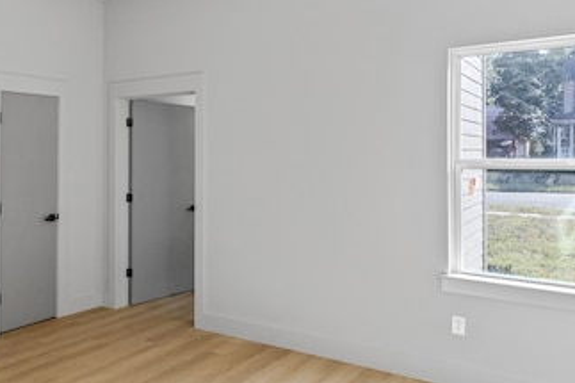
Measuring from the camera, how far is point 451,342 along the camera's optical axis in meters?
3.93

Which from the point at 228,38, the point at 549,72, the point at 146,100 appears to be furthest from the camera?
the point at 146,100

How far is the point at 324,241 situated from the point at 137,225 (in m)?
2.18

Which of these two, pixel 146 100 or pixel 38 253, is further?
pixel 146 100

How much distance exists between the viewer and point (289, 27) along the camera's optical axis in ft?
14.3

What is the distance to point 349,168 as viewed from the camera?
4184 mm

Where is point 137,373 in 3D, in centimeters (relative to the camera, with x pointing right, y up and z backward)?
(-109, -131, -380)

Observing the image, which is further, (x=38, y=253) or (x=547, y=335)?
(x=38, y=253)

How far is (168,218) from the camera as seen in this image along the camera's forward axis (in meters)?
5.87

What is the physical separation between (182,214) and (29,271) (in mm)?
1937

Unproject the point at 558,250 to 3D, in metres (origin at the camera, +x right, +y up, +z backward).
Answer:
(1.59, -0.34, -3.71)

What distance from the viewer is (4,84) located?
424 cm

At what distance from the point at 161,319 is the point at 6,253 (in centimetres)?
158

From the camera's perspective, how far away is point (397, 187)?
4039 millimetres

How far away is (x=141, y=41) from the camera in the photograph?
5.05m

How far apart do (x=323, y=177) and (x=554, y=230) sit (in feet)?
4.90

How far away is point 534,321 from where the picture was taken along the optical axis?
3697 millimetres

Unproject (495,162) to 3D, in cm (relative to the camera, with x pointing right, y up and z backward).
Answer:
(129, 20, -380)

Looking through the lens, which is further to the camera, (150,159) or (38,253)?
(150,159)

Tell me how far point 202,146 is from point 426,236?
200 centimetres

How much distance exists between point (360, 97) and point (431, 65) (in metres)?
0.52

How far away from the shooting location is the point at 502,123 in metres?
3.81

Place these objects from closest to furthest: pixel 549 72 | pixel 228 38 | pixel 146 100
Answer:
pixel 549 72 < pixel 228 38 < pixel 146 100
